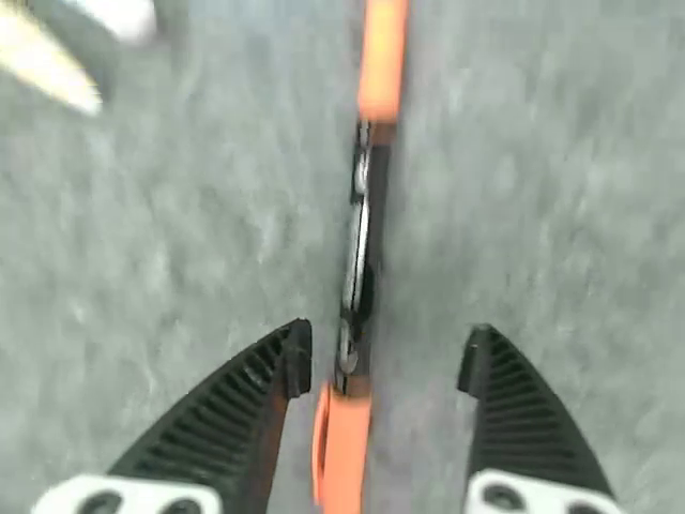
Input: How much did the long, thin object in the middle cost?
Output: Can't tell its price from the photo.
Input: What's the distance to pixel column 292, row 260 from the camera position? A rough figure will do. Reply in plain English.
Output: Pixel column 292, row 260 sits about 5 inches away.
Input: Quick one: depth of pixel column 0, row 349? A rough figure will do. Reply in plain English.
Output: 5 inches, roughly.
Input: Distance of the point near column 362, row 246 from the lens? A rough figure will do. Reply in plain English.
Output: Approximately 5 inches.
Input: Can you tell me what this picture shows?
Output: A slim object with orange ends and a shiny black middle lies on a mottled grey surface near two dark, ridged gripper fingers, with blurry pale objects in the upper left corner.
